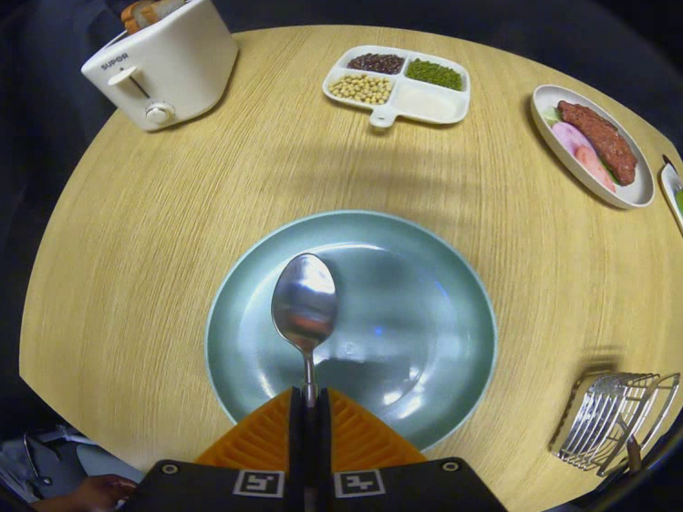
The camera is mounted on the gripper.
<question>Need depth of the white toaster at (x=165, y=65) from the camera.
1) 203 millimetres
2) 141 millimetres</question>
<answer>1) 203 millimetres</answer>
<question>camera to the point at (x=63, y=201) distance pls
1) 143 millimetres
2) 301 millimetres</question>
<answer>2) 301 millimetres</answer>
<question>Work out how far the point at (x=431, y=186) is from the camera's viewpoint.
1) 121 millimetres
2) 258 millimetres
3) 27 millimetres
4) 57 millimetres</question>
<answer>2) 258 millimetres</answer>
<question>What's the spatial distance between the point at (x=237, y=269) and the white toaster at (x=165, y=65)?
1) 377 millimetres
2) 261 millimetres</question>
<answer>2) 261 millimetres</answer>
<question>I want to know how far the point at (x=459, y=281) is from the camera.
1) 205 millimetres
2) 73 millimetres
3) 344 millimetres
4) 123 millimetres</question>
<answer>1) 205 millimetres</answer>
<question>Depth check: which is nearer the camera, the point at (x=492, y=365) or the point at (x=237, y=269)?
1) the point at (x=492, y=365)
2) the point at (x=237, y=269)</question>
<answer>1) the point at (x=492, y=365)</answer>
